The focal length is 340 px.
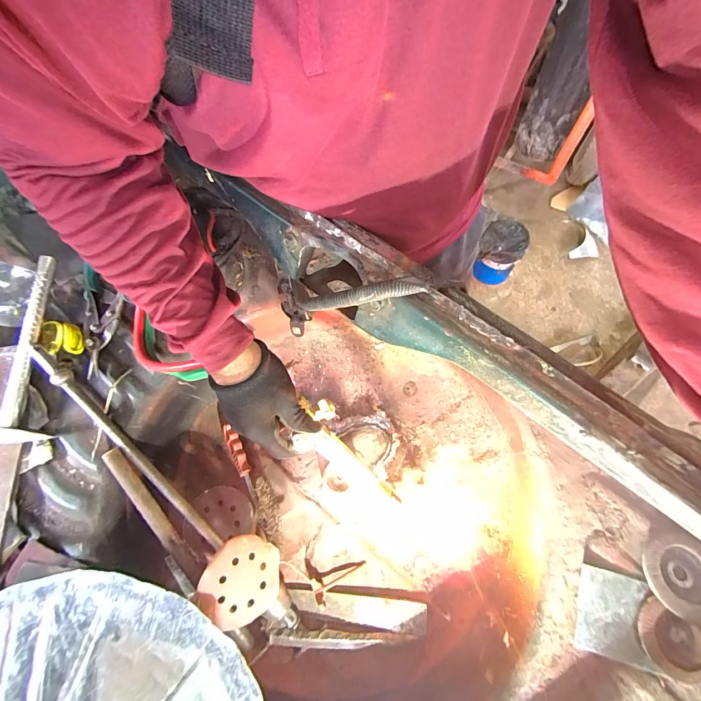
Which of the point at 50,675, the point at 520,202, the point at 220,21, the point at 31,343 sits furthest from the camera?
the point at 520,202

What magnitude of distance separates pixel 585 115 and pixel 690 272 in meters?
1.50

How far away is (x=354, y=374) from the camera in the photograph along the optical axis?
2.196 ft

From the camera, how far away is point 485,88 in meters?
0.22

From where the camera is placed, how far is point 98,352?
0.55 meters

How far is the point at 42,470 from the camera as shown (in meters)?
0.52

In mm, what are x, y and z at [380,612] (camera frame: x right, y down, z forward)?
(48, 406, 538)

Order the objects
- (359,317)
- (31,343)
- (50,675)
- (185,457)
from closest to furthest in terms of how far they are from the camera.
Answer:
(359,317), (50,675), (31,343), (185,457)

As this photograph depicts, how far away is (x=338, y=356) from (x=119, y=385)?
36.4cm

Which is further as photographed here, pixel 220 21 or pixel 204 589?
pixel 204 589

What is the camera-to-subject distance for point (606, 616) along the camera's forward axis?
0.40m

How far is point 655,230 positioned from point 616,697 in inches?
19.75

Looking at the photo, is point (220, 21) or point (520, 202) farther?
point (520, 202)

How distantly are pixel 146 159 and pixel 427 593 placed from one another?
698mm

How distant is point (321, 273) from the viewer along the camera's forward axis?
379 millimetres

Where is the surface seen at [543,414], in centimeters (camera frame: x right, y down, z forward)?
(14.9, 4.9, 26.2)

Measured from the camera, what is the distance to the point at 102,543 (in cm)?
48.6

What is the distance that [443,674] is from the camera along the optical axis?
492mm

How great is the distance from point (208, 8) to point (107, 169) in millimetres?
227

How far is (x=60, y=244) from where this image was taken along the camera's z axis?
616 millimetres

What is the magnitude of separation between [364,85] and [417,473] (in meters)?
0.53

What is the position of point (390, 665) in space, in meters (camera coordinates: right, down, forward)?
(0.062, 0.482, 0.531)

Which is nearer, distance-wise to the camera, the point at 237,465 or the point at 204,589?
the point at 204,589
